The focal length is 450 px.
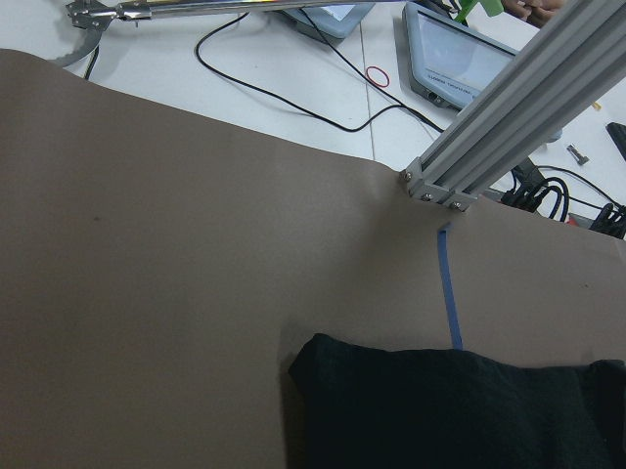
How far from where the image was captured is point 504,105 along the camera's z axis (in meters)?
0.331

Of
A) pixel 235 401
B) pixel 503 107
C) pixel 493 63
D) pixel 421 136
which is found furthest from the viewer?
pixel 493 63

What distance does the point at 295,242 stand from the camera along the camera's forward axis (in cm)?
34.8

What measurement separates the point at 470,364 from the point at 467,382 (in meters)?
0.014

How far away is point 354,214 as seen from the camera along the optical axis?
1.271 ft

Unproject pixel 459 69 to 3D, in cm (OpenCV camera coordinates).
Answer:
(24.0, -27.6, 74.8)

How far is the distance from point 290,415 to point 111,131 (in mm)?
235

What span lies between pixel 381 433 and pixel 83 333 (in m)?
0.190

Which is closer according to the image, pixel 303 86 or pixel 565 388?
pixel 565 388

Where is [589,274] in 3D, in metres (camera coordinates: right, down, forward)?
(0.292, 0.039, 0.481)

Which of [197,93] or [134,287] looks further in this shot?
[197,93]

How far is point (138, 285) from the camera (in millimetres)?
284

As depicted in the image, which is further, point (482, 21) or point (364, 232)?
point (482, 21)

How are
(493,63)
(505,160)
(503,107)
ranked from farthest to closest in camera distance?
(493,63), (505,160), (503,107)

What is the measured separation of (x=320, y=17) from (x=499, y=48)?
1.277 ft

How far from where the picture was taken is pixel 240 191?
35.2cm

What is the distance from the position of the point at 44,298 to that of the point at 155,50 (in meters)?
0.376

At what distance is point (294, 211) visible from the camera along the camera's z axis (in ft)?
1.192

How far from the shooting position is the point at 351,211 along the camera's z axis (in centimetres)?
38.7

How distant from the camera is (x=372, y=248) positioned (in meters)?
0.377

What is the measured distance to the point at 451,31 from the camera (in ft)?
2.636

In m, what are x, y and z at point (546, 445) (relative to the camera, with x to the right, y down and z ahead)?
(0.175, 0.157, 0.342)

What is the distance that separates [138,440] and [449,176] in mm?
309
